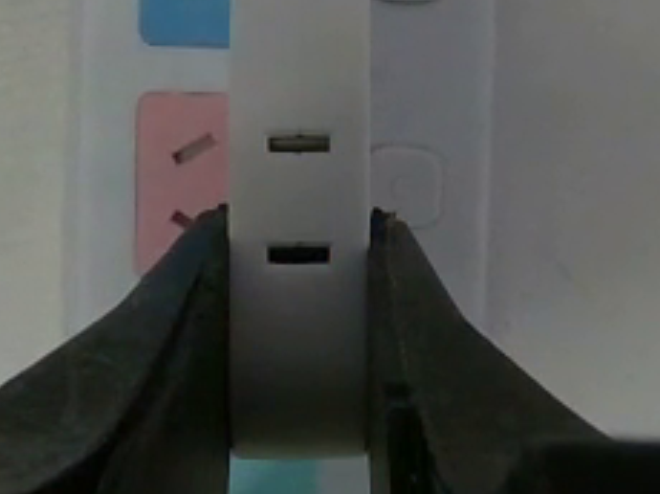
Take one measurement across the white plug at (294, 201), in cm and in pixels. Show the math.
Physical span ≈ 1.5 cm
Edges: (231, 201), (368, 201)
Span in the image = 368 - 231 = 137 px
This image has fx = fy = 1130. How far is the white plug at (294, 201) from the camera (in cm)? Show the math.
Depth = focal length * physical span / span in the image = 1130 * 1.5 / 137 = 12.4 cm
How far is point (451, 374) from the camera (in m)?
0.093
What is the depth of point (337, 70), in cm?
13.0
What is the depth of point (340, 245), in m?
0.127
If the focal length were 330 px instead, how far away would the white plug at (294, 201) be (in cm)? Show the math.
Depth = focal length * physical span / span in the image = 330 * 1.5 / 137 = 3.6 cm
